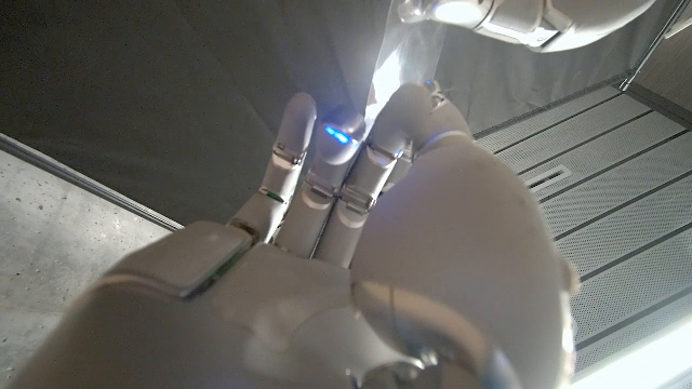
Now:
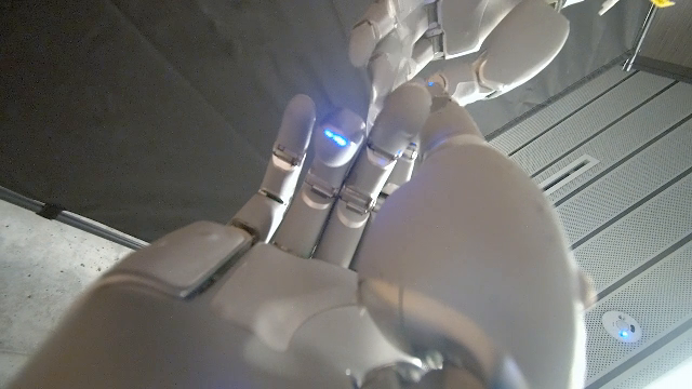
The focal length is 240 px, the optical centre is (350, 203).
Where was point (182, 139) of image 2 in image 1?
[157, 73]
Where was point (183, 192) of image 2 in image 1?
[154, 137]
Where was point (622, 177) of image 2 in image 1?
[589, 192]
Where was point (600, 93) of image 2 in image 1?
[586, 108]
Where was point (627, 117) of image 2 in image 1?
[605, 135]
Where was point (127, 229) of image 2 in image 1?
[80, 169]
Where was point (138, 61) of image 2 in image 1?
out of view
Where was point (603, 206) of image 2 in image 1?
[569, 216]
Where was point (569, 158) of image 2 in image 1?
[547, 166]
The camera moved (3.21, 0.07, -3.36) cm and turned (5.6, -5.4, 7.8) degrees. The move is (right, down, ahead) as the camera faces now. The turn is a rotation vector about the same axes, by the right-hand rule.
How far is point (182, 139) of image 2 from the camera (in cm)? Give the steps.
Same point in image 1: (157, 73)
Lens distortion: small, but non-square pixels can throw off triangulation
Estimated depth ≈ 48.9 cm
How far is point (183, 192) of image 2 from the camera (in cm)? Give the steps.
Same point in image 1: (154, 137)
Lens distortion: small
Corrected for the turn = (154, 137) rotated by (-5.6, 5.4, -7.8) degrees = (187, 188)
Shift in x = 187 − 183 = 4 px, too small to triangulate
Estimated depth ≈ 56.8 cm
